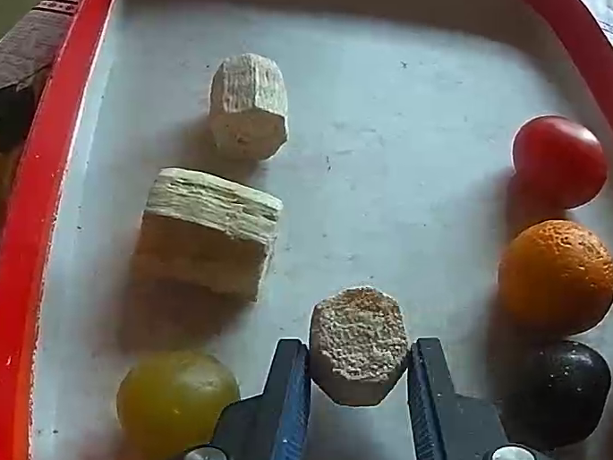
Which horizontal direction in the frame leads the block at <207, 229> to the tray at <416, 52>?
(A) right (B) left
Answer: A
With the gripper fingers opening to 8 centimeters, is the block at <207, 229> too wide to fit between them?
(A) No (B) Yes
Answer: A
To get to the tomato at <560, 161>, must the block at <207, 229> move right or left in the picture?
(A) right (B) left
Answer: A
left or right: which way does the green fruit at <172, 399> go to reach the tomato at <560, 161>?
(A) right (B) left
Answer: A
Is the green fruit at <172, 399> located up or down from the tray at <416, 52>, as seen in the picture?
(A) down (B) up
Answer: A
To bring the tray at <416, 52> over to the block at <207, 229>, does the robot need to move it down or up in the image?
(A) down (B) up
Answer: A
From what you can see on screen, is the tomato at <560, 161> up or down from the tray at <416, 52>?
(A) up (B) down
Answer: B
